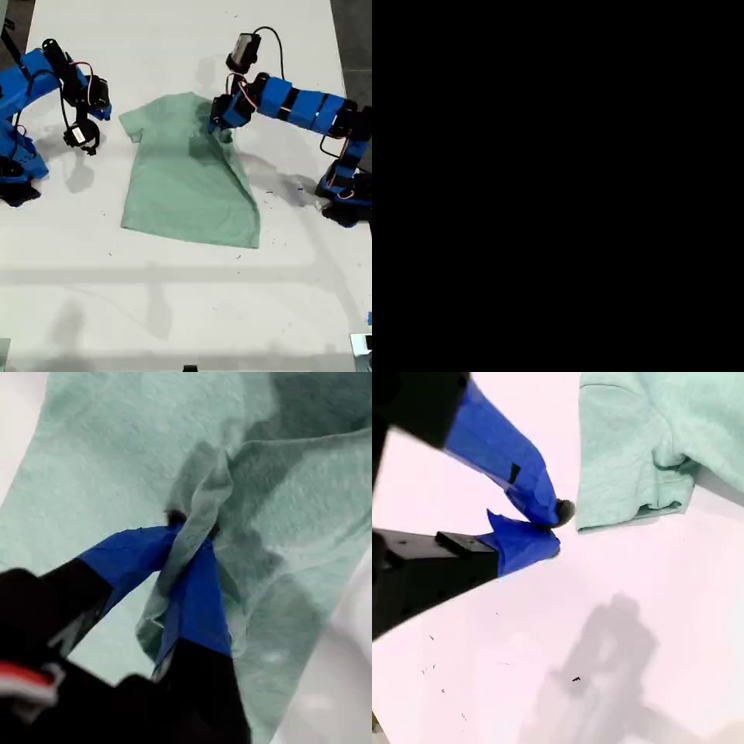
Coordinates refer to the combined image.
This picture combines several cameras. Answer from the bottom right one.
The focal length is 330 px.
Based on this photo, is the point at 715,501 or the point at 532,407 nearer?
the point at 715,501

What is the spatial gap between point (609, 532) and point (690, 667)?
8.8cm

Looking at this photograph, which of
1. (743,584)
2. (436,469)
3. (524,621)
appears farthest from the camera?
(436,469)

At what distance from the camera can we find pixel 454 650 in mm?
237

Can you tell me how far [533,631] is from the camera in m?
0.20

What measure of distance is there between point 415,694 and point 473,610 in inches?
2.96

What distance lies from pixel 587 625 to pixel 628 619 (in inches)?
0.97

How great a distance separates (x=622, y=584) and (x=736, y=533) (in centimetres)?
6.2

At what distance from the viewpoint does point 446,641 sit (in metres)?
0.24

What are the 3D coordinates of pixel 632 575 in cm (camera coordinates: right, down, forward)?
(3.9, 1.0, 17.4)

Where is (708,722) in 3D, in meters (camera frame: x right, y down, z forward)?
(0.059, 0.071, 0.131)

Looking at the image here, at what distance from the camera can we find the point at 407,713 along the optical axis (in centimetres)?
24.5

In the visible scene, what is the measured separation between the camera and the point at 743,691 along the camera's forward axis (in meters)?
0.13

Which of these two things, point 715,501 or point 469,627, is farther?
point 469,627

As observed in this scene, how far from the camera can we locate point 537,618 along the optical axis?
205 mm

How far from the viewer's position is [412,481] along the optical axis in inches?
12.88

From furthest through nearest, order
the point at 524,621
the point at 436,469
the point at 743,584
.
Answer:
the point at 436,469
the point at 524,621
the point at 743,584

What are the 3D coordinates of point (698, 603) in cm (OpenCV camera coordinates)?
(6.4, 2.3, 14.8)

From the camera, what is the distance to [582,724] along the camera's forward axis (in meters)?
0.17

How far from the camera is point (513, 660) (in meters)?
0.21

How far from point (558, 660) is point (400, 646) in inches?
5.75

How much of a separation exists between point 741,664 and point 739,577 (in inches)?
1.54
